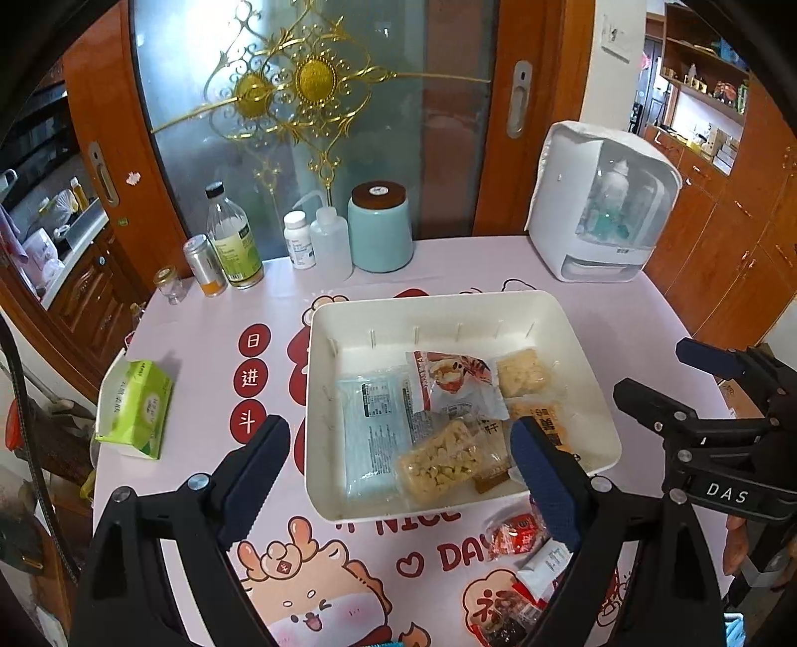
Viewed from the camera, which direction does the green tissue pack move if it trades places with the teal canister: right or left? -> right
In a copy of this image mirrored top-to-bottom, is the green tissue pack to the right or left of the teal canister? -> left
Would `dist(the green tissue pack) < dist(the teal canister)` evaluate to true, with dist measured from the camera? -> yes
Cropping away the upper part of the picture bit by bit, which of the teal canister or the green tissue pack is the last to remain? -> the green tissue pack
